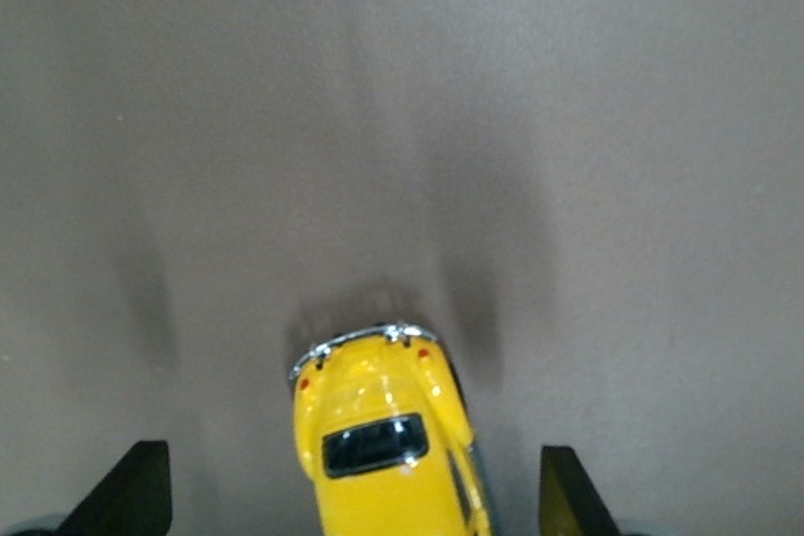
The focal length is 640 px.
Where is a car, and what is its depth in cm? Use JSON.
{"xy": [383, 427], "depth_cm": 14.5}
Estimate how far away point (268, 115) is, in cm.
15.8
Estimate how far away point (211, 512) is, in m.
0.174
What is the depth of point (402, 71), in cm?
15.5
